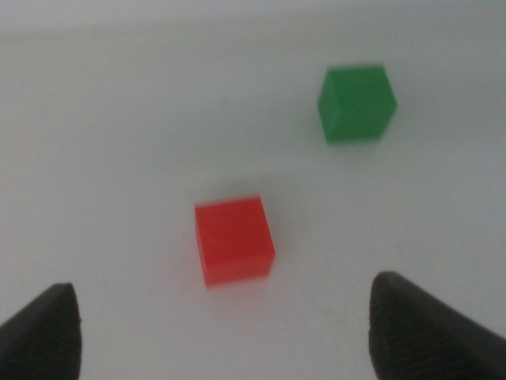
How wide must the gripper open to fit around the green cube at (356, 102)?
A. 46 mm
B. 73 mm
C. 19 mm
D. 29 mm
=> B. 73 mm
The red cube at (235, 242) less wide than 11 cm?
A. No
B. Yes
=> B. Yes
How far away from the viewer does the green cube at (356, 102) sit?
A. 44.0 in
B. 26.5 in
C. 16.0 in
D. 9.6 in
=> C. 16.0 in
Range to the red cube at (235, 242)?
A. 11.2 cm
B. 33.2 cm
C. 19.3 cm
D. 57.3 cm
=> B. 33.2 cm
